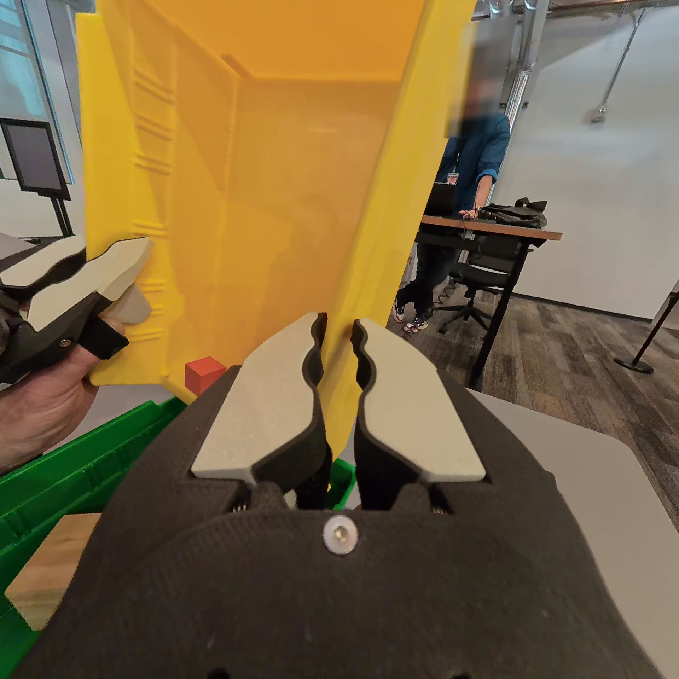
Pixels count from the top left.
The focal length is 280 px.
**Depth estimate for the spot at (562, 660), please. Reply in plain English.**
From the lens, the spot at (562, 660) is about 0.038 m away.

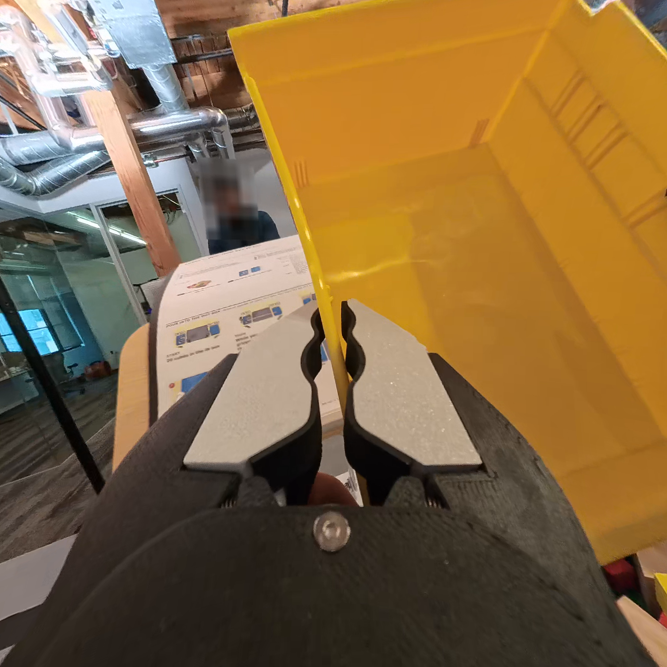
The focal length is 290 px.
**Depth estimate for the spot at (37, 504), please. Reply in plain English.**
From the lens, the spot at (37, 504) is about 2.069 m away.

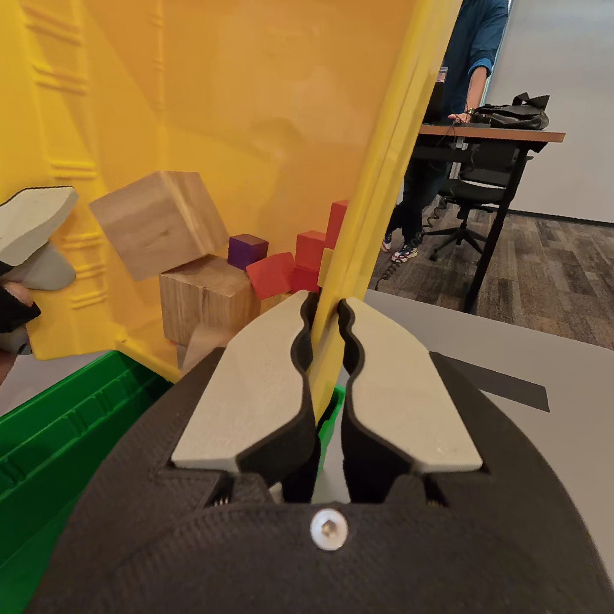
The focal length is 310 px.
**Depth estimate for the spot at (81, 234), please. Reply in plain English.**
From the lens, the spot at (81, 234) is about 0.220 m away.

